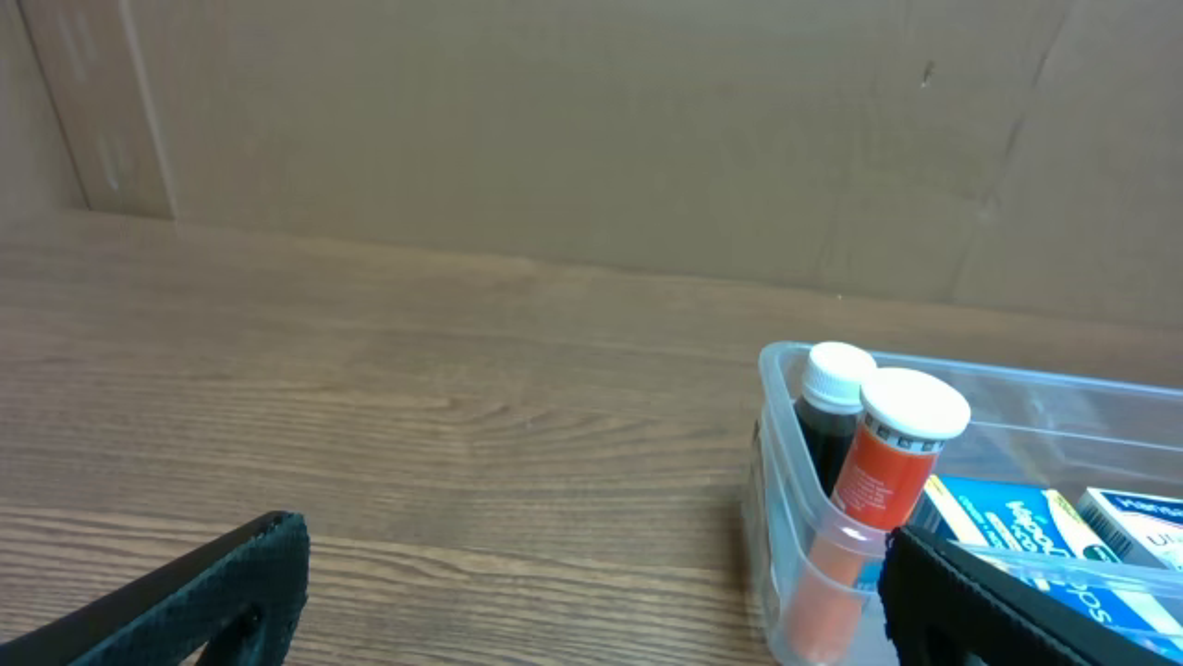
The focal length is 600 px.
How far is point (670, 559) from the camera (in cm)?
30.5
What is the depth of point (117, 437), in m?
0.341
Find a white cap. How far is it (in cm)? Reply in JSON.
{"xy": [840, 367], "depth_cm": 26.2}
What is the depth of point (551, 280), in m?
0.582
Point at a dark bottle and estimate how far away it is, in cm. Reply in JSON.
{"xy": [827, 407], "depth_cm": 26.4}
